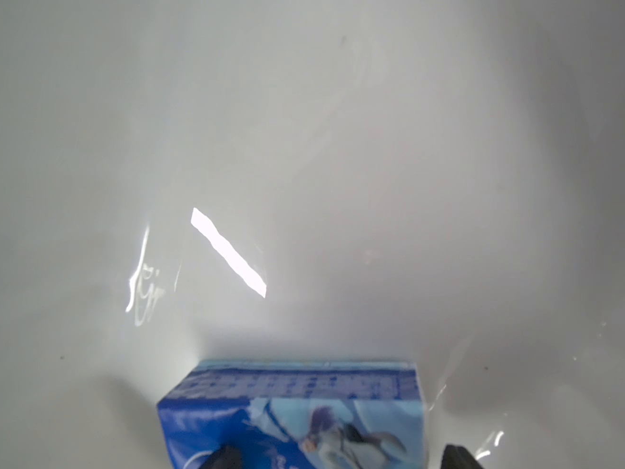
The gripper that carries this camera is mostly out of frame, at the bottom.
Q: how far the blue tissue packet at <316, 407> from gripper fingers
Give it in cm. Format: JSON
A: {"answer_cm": 2.1}
